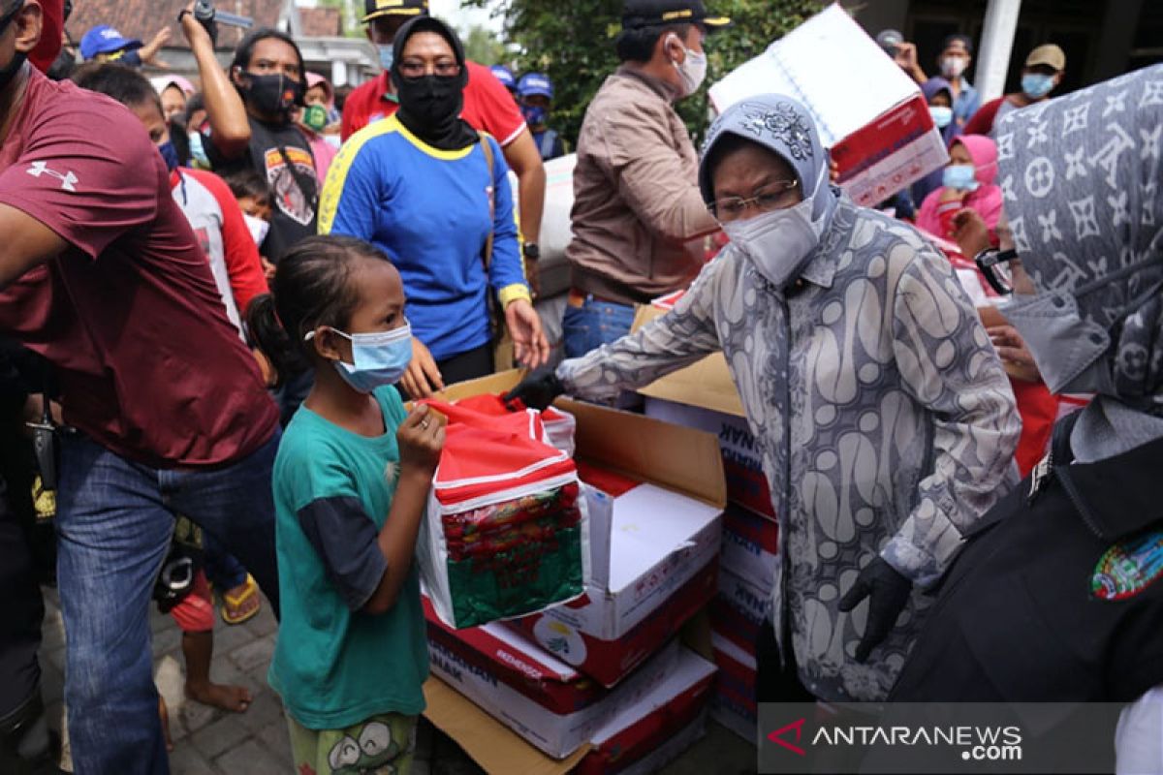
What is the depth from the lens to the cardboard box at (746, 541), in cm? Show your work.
Edges: (729, 505), (769, 589)
True size parallel to the image plane ≈ 28.7 cm
Size in pixels = √((769 - 729)² + (589 - 505)²) = 93 px
Focal length ≈ 770 px
Depth = focal length × true size / size in pixels = 770 × 28.7 / 93 = 237.6 cm
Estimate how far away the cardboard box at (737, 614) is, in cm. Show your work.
Edges: (720, 567), (751, 652)
True size parallel to the image plane ≈ 28.9 cm
Size in pixels = √((751 - 720)² + (652 - 567)²) = 90 px
Depth = focal length × true size / size in pixels = 770 × 28.9 / 90 = 247.3 cm
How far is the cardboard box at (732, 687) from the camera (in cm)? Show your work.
Edges: (714, 632), (754, 743)
True size parallel to the image plane ≈ 37.9 cm
Size in pixels = √((754 - 714)² + (743 - 632)²) = 118 px
Depth = focal length × true size / size in pixels = 770 × 37.9 / 118 = 247.3 cm
